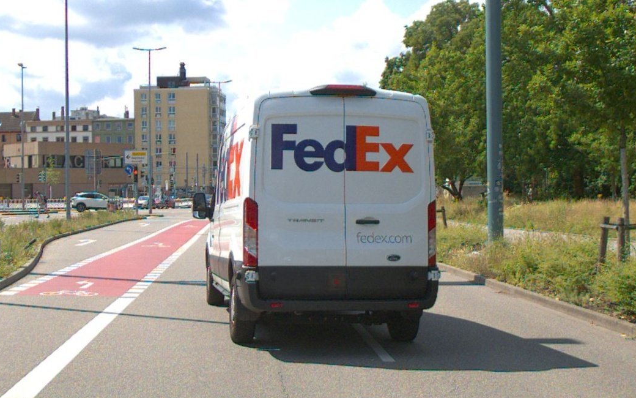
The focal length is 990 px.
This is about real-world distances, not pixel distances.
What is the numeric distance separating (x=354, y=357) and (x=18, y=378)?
3.19 meters

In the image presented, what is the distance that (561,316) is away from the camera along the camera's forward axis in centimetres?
1314

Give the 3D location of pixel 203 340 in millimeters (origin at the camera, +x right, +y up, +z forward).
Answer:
(-1224, -1445, 10527)

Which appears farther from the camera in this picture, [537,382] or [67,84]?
[67,84]

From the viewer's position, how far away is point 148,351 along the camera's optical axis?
980 cm

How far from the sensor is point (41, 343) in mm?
10033

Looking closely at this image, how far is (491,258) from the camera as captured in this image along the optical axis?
18.9m

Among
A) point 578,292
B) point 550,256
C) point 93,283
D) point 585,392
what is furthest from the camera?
point 93,283

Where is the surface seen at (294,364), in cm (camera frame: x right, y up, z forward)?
(-22, -146, 917)

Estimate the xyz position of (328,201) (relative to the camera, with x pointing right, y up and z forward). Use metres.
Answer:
(0.10, -0.02, 9.37)

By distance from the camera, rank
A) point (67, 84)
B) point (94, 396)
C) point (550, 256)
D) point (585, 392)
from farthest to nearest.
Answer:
point (67, 84) → point (550, 256) → point (585, 392) → point (94, 396)

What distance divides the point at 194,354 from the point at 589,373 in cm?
367

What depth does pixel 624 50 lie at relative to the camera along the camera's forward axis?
1348cm

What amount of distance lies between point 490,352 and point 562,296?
4.84m

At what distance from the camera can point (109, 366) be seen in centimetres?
882

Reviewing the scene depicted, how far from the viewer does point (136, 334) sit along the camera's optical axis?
1097 cm

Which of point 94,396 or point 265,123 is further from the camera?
point 265,123

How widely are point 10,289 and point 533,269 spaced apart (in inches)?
350

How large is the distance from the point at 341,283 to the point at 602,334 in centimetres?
366

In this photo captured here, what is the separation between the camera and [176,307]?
13686 millimetres

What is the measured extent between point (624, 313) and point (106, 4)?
1204cm

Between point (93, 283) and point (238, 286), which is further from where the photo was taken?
point (93, 283)

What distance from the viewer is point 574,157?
1920 inches
